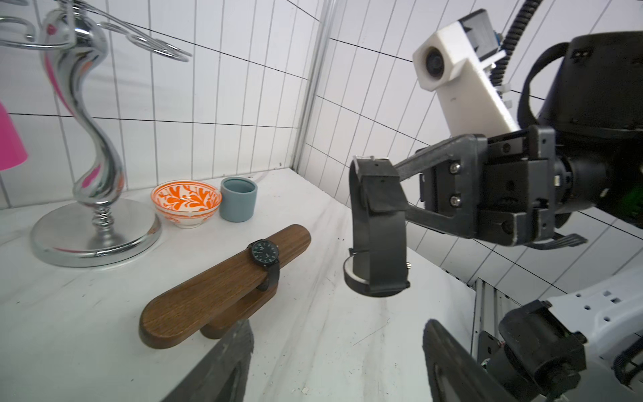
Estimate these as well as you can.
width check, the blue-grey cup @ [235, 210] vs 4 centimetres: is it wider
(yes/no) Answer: yes
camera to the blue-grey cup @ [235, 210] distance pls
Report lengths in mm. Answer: 485 millimetres.
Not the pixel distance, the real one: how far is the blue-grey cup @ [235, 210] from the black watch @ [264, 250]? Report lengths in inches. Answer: Approximately 7.7 inches.
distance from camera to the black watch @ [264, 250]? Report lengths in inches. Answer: Roughly 13.0 inches from the viewpoint.
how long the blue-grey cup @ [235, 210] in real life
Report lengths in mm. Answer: It comes to about 98 millimetres.
